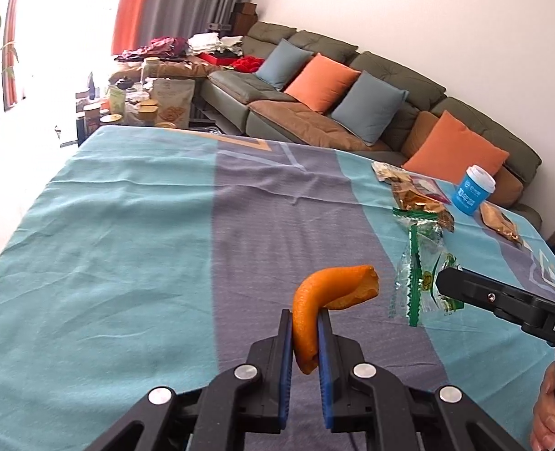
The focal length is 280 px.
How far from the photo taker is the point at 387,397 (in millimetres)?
61

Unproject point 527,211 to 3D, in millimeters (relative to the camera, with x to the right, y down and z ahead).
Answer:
(1297, -100, 1017)

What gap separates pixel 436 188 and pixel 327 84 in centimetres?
137.1

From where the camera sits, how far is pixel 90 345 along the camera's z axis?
0.395 ft

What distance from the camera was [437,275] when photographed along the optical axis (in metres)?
0.164

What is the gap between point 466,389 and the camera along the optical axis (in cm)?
15.5

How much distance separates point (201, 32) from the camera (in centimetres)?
262.1

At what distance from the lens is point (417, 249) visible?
6.73 inches

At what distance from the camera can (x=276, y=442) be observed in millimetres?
110

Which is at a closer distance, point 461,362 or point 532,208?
point 461,362

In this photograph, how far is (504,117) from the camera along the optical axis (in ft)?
3.498

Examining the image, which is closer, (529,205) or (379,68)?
(529,205)

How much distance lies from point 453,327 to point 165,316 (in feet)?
0.768

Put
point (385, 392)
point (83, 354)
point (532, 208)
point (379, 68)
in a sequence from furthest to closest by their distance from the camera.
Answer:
point (379, 68) > point (532, 208) > point (83, 354) > point (385, 392)

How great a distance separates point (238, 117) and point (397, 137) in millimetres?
970

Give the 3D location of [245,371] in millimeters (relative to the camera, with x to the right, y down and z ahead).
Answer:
(-11, 45, 77)

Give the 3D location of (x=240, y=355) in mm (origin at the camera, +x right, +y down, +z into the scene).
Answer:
(-22, 73, 145)

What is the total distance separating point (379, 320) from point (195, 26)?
3.533 m

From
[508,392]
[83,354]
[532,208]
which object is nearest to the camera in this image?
[83,354]

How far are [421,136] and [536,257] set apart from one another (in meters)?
1.048

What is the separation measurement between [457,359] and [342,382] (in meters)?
0.178

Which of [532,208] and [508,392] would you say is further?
[532,208]

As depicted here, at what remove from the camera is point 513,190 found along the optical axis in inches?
37.40
